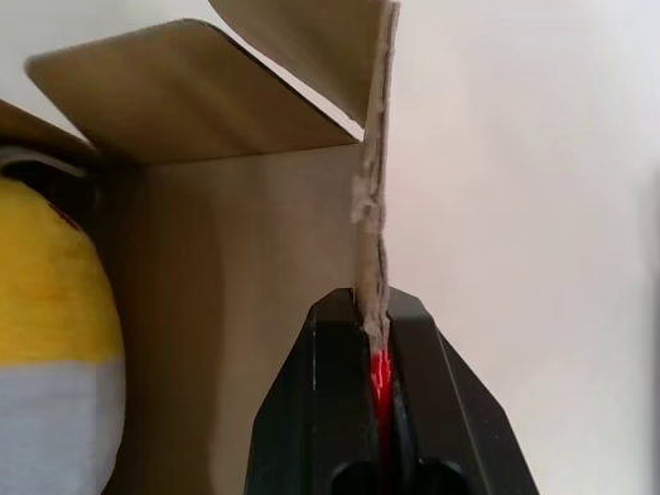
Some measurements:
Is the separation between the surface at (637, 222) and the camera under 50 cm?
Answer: Yes.
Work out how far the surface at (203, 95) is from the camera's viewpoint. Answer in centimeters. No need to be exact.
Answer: 11 cm.
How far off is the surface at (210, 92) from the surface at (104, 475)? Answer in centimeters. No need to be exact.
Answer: 9 cm.
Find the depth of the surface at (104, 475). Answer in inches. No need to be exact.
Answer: 4 in.
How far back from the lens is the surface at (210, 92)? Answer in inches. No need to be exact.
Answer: 4 in.
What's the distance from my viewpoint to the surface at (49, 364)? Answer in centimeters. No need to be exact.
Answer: 10 cm.
